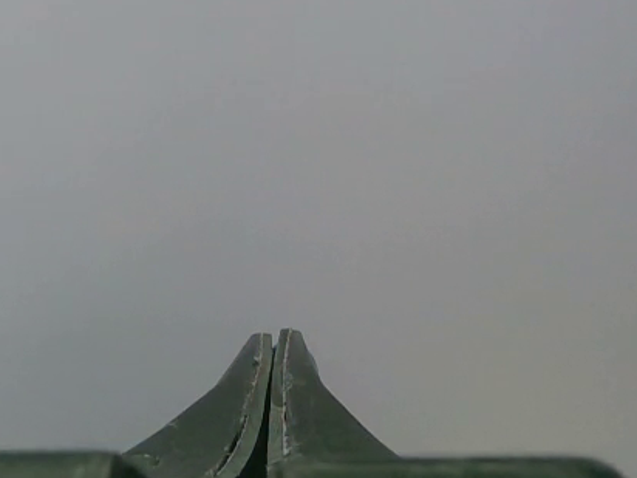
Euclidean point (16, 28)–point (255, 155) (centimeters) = 16.1
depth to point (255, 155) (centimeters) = 39.0
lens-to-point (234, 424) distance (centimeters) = 8.8
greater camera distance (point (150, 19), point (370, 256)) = point (370, 256)
